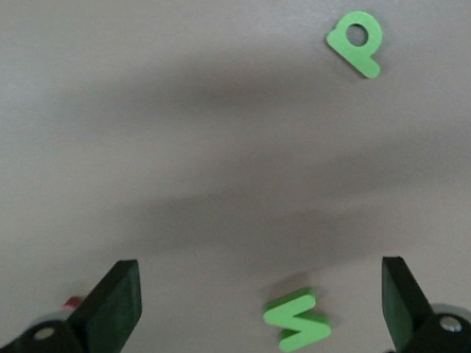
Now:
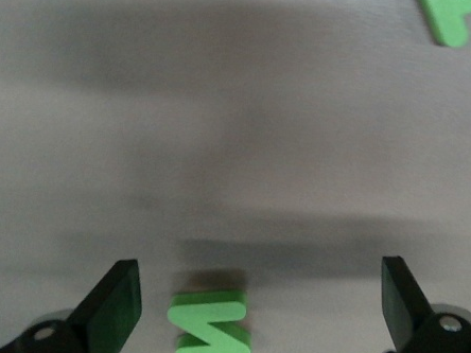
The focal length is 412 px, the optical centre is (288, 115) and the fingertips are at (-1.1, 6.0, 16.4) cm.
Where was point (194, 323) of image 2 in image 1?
[284, 319]
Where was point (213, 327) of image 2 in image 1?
[298, 318]
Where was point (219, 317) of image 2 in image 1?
[298, 310]
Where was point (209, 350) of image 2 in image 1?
[301, 335]
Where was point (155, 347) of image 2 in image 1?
[266, 345]
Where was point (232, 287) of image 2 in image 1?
[302, 286]
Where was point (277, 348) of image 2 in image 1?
[349, 322]
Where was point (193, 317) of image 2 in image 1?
[281, 315]
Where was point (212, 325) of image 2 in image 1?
[297, 317]
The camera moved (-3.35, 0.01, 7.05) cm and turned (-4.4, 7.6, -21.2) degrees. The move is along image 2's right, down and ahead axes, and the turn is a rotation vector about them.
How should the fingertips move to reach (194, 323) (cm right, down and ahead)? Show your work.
In image 1: (284, 319)
Lens distortion: small
Corrected for the turn = (284, 319) rotated by (4.4, -7.6, 21.2) degrees = (164, 261)
Shift in y = 261 - 323 = -62 px
Pixels from centre = 261 - 115 = 146 px
Depth = (focal length * move down - pixels from centre * move ahead) / shift = (412 * 0.01 - 146 * 7.05) / (-62) = (4.12 - 1029.3) / (-62) = -1025.18 / (-62) = 16.5 cm
Right of the camera = (x - centre x) * depth / focal length = (194 - 288) * 16.5 / 412 = -3.8 cm
Down from the camera = (y - centre y) * depth / focal length = (323 - 115) * 16.5 / 412 = 8.3 cm
Offset = (right, down, depth) - fingertips = (-3.8, 8.3, 16.5) - (-1.1, 6.0, 16.4) = (-2.7, 2.3, 0.1) cm
Between the fingers? no
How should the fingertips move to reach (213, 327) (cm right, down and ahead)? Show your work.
In image 1: (298, 318)
Lens distortion: small
Corrected for the turn = (298, 318) rotated by (4.4, -7.6, 21.2) degrees = (178, 264)
Shift in y = 264 - 327 = -63 px
Pixels from centre = 264 - 115 = 149 px
Depth = (focal length * move down - pixels from centre * move ahead) / shift = (412 * 0.01 - 149 * 7.05) / (-63) = (4.12 - 1050.45) / (-63) = -1046.33 / (-63) = 16.6 cm
Right of the camera = (x - centre x) * depth / focal length = (213 - 288) * 16.6 / 412 = -3.0 cm
Down from the camera = (y - centre y) * depth / focal length = (327 - 115) * 16.6 / 412 = 8.5 cm
Offset = (right, down, depth) - fingertips = (-3.0, 8.5, 16.6) - (-1.1, 6.0, 16.4) = (-1.9, 2.5, 0.2) cm
Between the fingers? no
